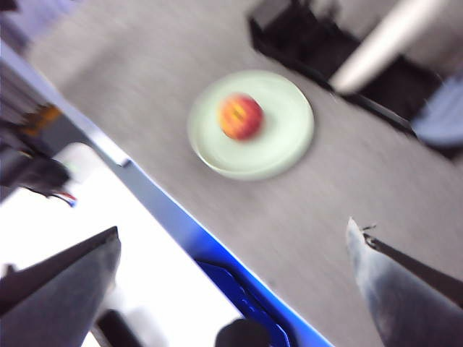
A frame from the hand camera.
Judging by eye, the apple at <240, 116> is 49.4 centimetres from the camera.
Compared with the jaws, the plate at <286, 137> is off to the right.
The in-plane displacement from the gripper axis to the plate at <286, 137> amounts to 8.2 centimetres right and 6.8 centimetres down.
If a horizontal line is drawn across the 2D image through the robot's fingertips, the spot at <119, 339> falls below it.
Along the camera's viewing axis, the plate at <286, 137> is 53.7 centimetres out.
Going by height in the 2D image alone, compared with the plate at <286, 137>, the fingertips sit lower.
